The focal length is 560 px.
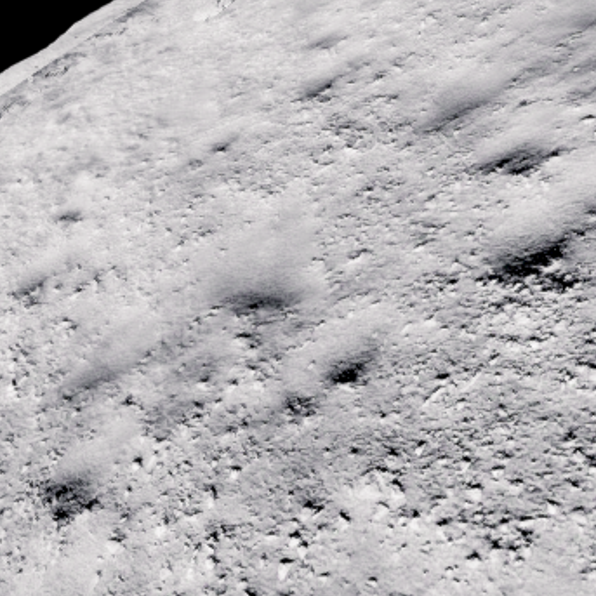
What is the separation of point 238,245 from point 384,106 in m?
2.14

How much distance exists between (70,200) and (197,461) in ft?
17.0

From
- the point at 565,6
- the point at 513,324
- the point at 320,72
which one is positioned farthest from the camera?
the point at 320,72

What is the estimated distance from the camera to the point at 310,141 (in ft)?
19.9

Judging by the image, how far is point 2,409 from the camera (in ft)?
19.5

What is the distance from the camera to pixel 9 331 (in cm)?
669

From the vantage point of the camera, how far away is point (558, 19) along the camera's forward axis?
194 inches

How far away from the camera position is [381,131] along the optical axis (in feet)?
18.1

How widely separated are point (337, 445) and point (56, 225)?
574 cm

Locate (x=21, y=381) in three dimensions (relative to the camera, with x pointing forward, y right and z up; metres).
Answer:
(6.05, -2.69, -0.77)

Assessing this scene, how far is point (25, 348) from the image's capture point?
250 inches

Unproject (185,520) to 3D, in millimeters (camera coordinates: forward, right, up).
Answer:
(3671, -651, -1316)

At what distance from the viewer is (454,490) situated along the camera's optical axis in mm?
2784

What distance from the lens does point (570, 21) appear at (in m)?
4.77

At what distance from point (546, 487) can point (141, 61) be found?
10.0 m

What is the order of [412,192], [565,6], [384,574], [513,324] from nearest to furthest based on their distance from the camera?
1. [384,574]
2. [513,324]
3. [412,192]
4. [565,6]

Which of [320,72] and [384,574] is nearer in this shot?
[384,574]

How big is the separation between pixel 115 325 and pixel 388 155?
3.17 metres

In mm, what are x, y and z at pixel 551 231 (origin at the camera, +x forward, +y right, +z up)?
(3387, 1641, 427)

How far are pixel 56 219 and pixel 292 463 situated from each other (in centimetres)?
566

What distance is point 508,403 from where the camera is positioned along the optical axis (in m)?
2.90

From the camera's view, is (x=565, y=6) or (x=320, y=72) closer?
(x=565, y=6)
